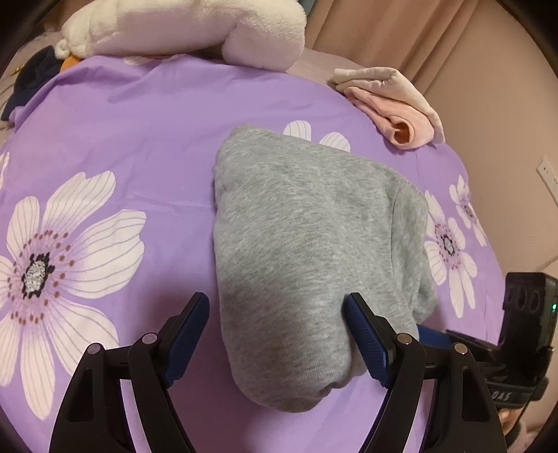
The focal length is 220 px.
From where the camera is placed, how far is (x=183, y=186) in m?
0.192

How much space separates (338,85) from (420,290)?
1.671 ft

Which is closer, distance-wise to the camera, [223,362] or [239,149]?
[223,362]

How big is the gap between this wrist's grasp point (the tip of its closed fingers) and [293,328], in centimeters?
3.2

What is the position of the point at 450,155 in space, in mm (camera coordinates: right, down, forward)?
(557, -271, 491)

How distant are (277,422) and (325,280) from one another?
11.0 cm

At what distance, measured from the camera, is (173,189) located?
0.612ft

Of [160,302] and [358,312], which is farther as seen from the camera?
[160,302]

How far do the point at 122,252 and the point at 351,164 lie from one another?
22.4cm

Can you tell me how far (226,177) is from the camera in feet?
0.585

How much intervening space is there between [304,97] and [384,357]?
1.260ft

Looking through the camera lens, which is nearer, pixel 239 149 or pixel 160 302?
pixel 160 302

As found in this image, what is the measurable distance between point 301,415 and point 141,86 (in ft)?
1.453

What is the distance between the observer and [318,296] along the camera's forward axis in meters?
0.107

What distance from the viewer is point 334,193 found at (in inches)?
6.71

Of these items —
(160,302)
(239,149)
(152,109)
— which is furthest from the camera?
(152,109)

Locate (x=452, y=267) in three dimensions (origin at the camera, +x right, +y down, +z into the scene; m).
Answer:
(0.306, 0.049, 0.283)

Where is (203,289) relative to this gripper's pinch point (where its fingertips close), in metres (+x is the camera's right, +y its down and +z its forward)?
(-0.055, 0.003, 0.020)

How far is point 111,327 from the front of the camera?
0.108 metres

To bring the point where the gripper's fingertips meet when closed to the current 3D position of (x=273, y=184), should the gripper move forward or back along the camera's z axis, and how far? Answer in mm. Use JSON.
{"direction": "forward", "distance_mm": 24}

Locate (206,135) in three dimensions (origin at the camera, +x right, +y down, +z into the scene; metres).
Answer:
(-0.091, -0.132, 0.240)

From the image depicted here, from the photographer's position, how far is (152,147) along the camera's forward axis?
20.9 centimetres

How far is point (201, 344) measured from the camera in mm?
130

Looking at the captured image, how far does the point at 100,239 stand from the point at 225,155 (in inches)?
5.58

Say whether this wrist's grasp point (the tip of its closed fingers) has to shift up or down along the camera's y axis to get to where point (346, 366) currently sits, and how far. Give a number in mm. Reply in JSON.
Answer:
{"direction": "down", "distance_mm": 30}

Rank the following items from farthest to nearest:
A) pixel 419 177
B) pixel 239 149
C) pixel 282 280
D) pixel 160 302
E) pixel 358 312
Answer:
pixel 419 177, pixel 239 149, pixel 160 302, pixel 282 280, pixel 358 312

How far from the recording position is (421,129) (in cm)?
32.6
